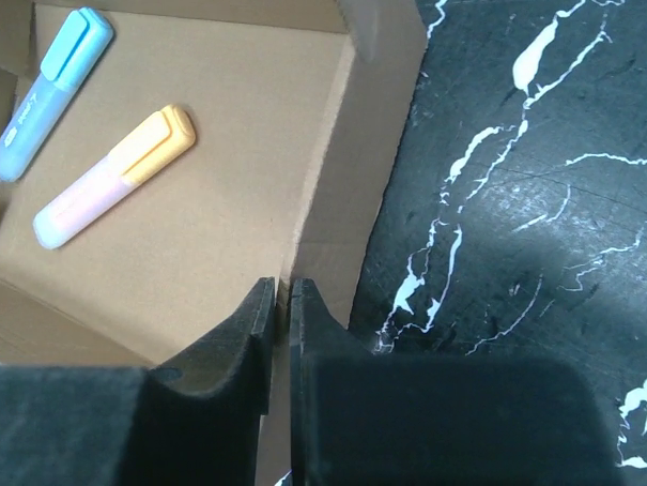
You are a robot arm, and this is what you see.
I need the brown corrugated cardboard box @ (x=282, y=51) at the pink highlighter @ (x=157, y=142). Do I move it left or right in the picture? Left
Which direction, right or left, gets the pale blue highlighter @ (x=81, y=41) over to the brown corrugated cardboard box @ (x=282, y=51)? Right
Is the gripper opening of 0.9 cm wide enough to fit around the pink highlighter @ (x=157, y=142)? No
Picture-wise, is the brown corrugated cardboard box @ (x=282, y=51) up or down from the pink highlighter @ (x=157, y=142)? Up
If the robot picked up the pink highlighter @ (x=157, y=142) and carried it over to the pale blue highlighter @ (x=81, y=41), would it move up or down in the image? Up
